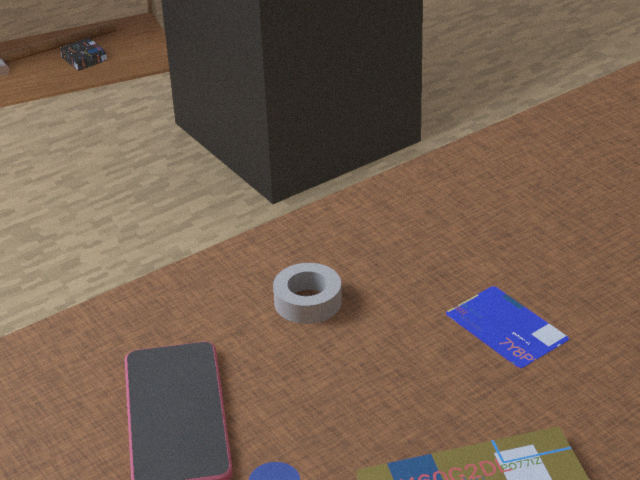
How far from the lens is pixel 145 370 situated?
1021mm

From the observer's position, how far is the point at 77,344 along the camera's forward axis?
41.75 inches

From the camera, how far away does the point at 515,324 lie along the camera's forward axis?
3.481 ft

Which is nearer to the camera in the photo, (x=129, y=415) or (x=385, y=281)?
(x=129, y=415)

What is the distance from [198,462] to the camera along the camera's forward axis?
0.943 metres

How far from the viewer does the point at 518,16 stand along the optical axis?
3.176 metres

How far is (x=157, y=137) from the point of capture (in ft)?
9.197

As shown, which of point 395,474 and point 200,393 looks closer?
point 395,474

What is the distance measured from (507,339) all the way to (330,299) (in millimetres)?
142

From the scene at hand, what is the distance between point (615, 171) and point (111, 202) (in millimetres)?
1548

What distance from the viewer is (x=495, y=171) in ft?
4.049

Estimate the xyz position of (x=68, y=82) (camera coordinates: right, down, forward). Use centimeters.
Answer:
(-55.8, -35.0, 298.3)

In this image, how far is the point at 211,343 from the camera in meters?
1.045

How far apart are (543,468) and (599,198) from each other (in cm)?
34.4

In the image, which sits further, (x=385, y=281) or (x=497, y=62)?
(x=497, y=62)

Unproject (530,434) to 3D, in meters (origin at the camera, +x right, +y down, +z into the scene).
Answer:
(0.149, 0.138, 0.953)

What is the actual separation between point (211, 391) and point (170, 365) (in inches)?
1.76

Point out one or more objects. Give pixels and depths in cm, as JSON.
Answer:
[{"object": "card", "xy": [507, 326], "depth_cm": 105.9}]
